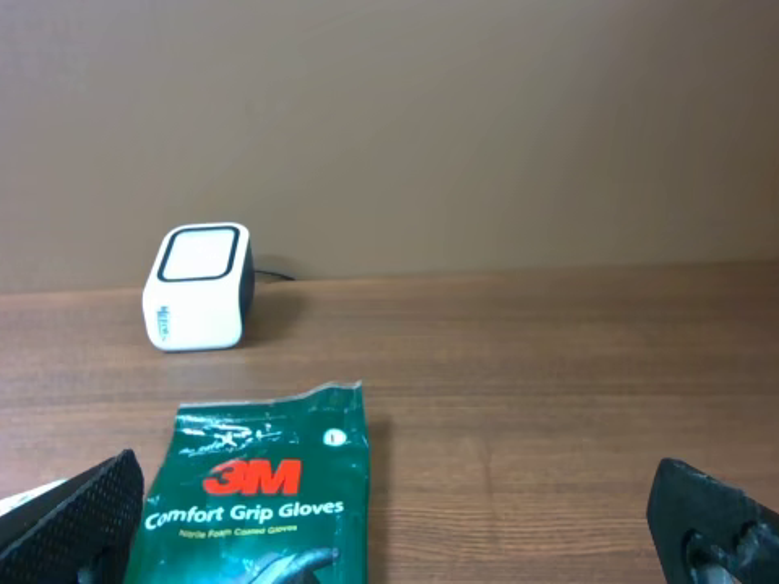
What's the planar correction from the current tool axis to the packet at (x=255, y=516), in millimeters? left 80 millimeters, down 167 millimeters
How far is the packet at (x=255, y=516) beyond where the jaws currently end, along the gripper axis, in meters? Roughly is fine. around 0.14 meters
